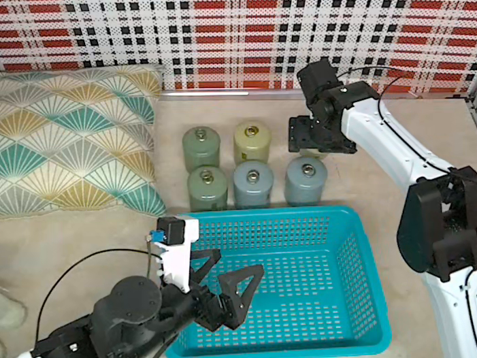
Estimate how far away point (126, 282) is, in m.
0.56
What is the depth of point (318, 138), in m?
0.90
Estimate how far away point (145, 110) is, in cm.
108.3
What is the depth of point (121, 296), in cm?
54.3
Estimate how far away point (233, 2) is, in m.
1.10
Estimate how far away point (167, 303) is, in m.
0.62
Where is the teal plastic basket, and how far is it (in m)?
(316, 295), 0.912 m
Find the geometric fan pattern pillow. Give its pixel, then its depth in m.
(72, 140), 0.936 m
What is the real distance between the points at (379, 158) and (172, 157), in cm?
54.2
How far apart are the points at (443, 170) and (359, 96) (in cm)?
18.9
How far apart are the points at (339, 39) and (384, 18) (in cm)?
11.3
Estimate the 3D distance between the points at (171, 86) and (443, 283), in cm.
84.2
